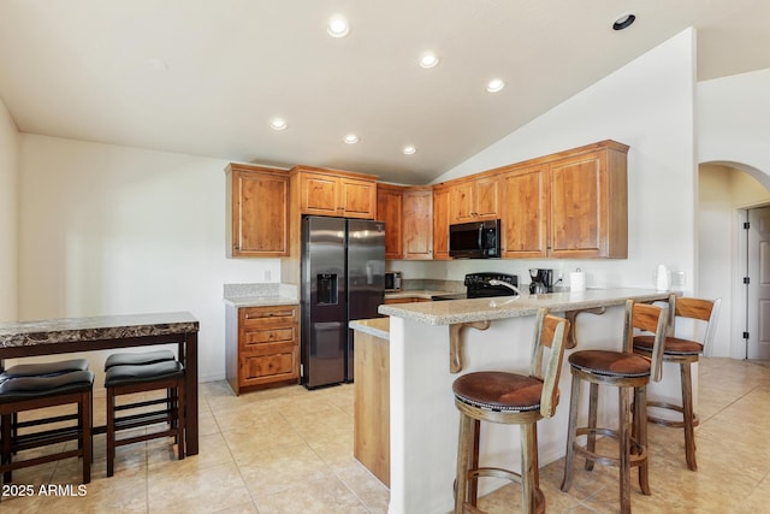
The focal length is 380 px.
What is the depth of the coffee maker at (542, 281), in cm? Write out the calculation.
Endpoints: (541, 268), (541, 294)
True span ≈ 27.0 cm
Span in the image = 294 - 268 = 26 px
Depth = focal length * true span / span in the image = 380 * 27.0 / 26 = 394.6 cm
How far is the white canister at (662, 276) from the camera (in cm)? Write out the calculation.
Endpoints: (663, 264), (663, 291)
True span ≈ 21.6 cm
Span in the image = 291 - 264 = 27 px
Depth = focal length * true span / span in the image = 380 * 21.6 / 27 = 304.0 cm
